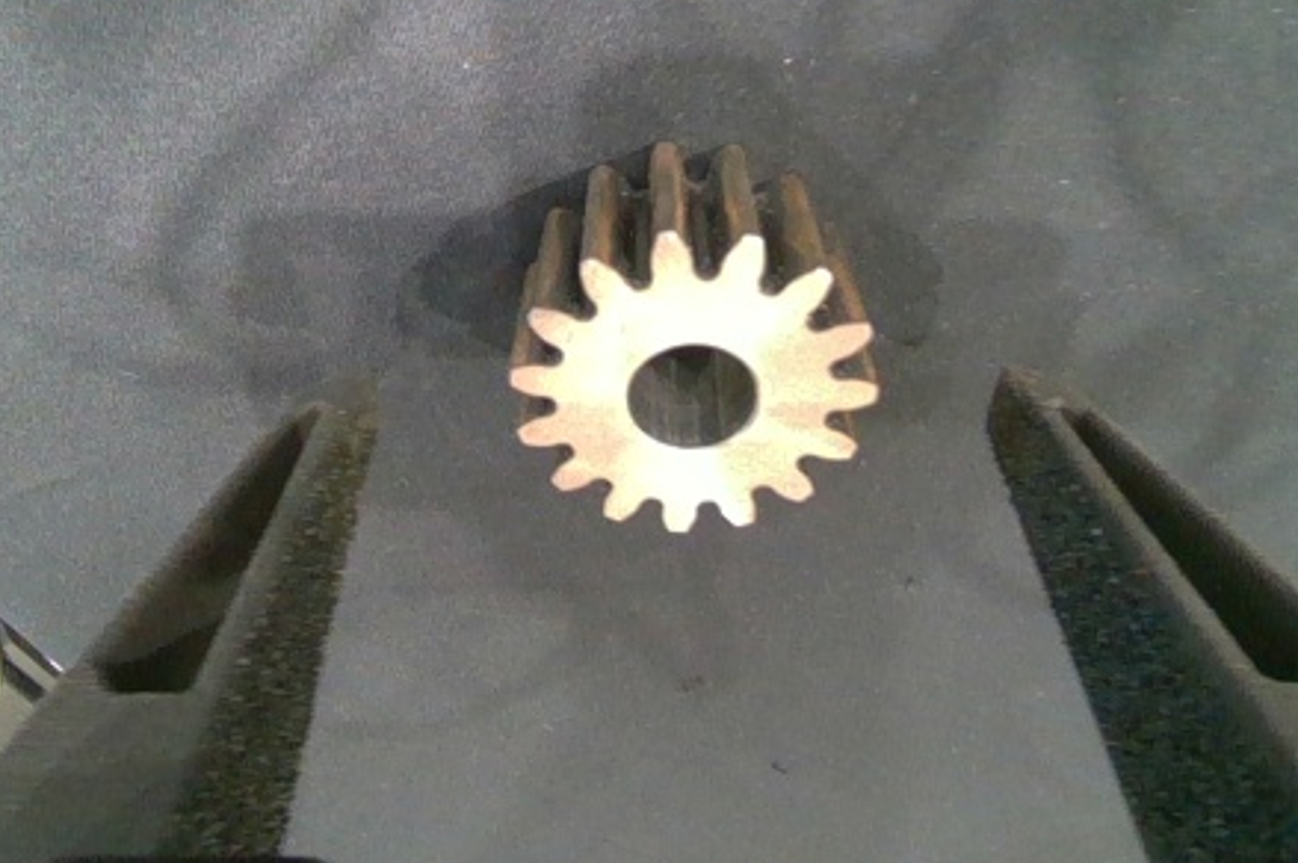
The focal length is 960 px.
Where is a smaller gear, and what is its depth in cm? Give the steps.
Pixel: (687, 382)
Opposite edges: (669, 145), (705, 500)
Size in pixels = √((705 − 669)² + (500 − 145)²) = 357 px
Real size ≈ 4.3 cm
Depth = focal length × real size ÷ size in pixels = 960 × 4.3 ÷ 357 = 11.6 cm
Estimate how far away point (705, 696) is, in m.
0.19
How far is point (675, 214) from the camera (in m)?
0.10
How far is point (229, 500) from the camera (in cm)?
10.1
